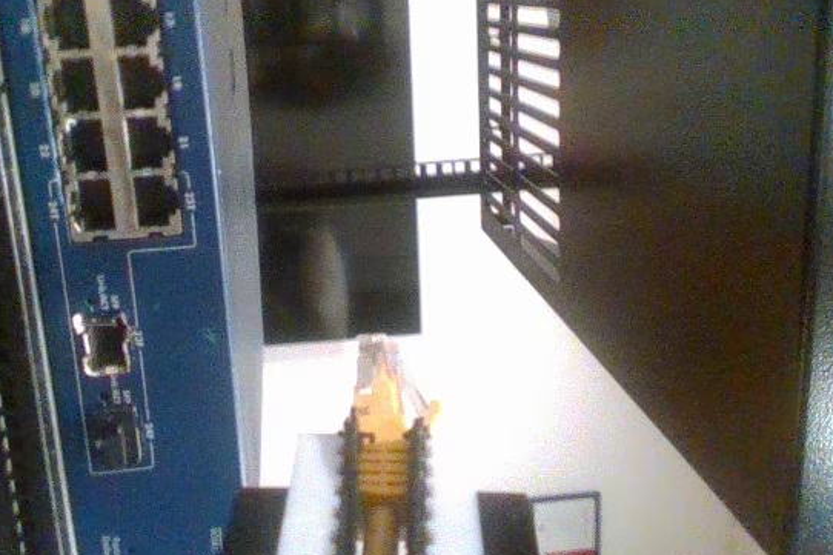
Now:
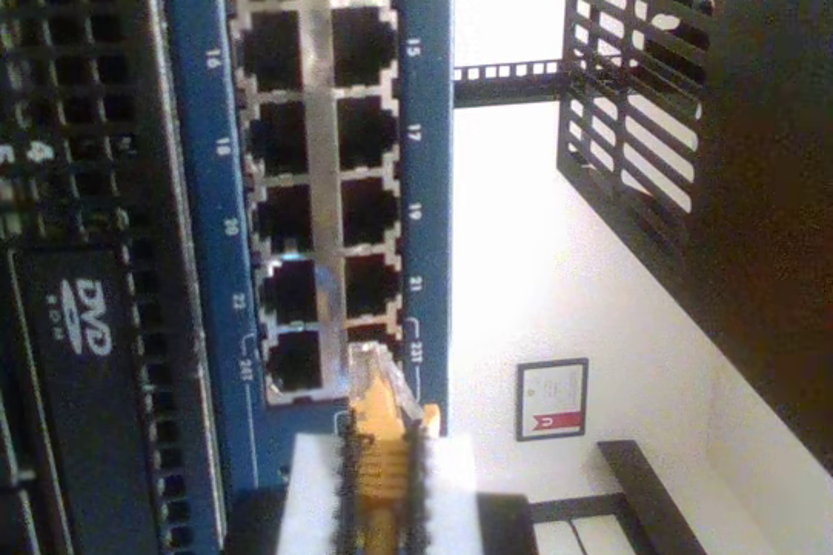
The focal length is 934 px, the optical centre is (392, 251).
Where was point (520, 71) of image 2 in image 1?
[474, 165]
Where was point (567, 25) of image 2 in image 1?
[483, 98]
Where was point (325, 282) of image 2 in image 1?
[110, 137]
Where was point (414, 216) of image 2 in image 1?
[175, 86]
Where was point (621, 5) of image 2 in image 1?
[516, 70]
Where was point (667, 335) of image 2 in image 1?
[679, 467]
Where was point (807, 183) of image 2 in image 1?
[621, 176]
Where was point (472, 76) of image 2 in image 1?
[430, 169]
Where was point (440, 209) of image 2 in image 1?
[194, 81]
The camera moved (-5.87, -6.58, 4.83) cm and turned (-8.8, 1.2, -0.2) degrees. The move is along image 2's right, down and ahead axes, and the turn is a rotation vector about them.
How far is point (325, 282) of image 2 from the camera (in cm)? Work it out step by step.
In image 1: (110, 137)
Lens distortion: small
With the camera's turn undone = (110, 137) rotated by (8.8, -1.2, 0.2) degrees = (80, -15)
Parallax in y = -15 - 282 = -297 px
Pixels from centre = -15 - 251 = -266 px
Depth = (focal length * move down - pixels from centre * move ahead) / parallax = (934 * (-6.58) - (-266) * 4.83) / (-297) = (-6145.72 - (-1284.78)) / (-297) = -4860.94 / (-297) = 16.4 cm
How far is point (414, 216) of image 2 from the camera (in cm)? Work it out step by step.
In image 1: (175, 86)
Lens distortion: small
With the camera's turn undone = (175, 86) rotated by (8.8, -1.2, 0.2) degrees = (146, -69)
Parallax in y = -69 - 216 = -285 px
Pixels from centre = -69 - 251 = -320 px
Depth = (focal length * move down - pixels from centre * move ahead) / parallax = (934 * (-6.58) - (-320) * 4.83) / (-285) = (-6145.72 - (-1545.6)) / (-285) = -4600.12 / (-285) = 16.1 cm
